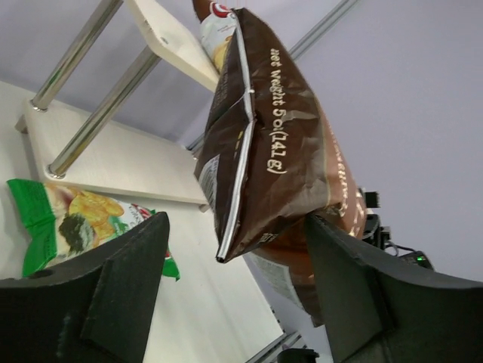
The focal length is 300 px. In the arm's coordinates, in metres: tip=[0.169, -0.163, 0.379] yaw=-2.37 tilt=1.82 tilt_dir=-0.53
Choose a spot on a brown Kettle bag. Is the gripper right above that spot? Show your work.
Brown Kettle bag: at (272, 168)
Spot straight below the gripper: (238, 222)
Gap right in the image: about -0.009 m (measured in the arm's xy plane; from this camera angle, the point appears right of the landing spot)
Gap up in the image: about 0.003 m
Image right, in the arm's axes = (cos(yaw), sin(yaw)) = (cos(-2.37), sin(-2.37)) = (-0.717, -0.697)
Image up, in the arm's axes = (-sin(yaw), cos(yaw)) = (0.697, -0.717)
Move = gap right * image right + gap up * image up = -0.009 * (-0.717, -0.697) + 0.003 * (0.697, -0.717) = (0.009, 0.004) m
New position = tip + move = (0.169, -0.163) + (0.009, 0.004) = (0.178, -0.159) m
Length of the move = sqrt(0.009^2 + 0.004^2) = 0.010 m
Lined up (within 0.02 m)? 0.010 < 0.02, so yes
